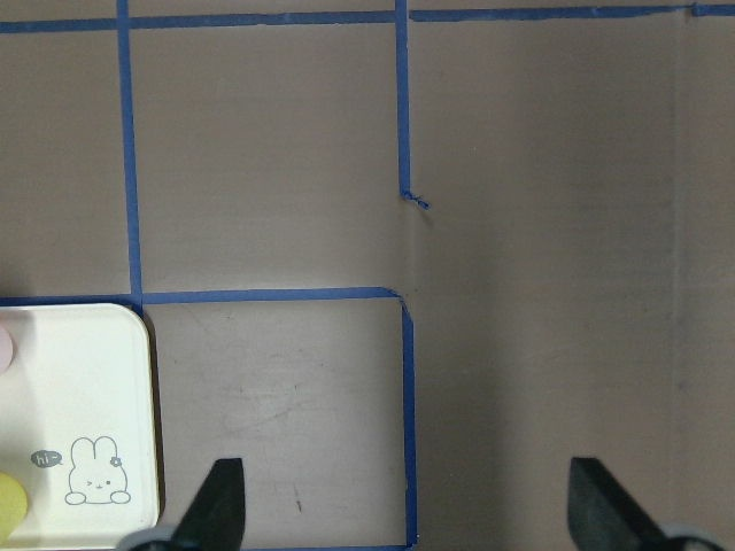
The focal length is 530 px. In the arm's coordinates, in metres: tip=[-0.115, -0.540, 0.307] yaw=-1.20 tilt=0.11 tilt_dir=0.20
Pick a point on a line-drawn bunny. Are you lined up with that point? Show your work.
Line-drawn bunny: at (98, 479)
Going straight down, the gripper lands at: (381, 339)
Error right in the picture ≈ -0.259 m
Error up in the picture ≈ -0.122 m
Picture right, in the arm's axes = (cos(yaw), sin(yaw)) = (cos(-1.20), sin(-1.20)) = (0.362, -0.932)
Picture up, in the arm's axes = (-sin(yaw), cos(yaw)) = (0.932, 0.362)
Move = error right × picture right + error up × picture up = -0.259 × (0.362, -0.932) + (-0.122) × (0.932, 0.362) = (-0.207, 0.197) m
Target = tip + move = (-0.115, -0.540) + (-0.207, 0.197) = (-0.322, -0.343) m
Distance to move = √((-0.207)² + 0.197²) = 0.286 m
Lined up (within 0.02 m)? 0.286 ≥ 0.02, so no
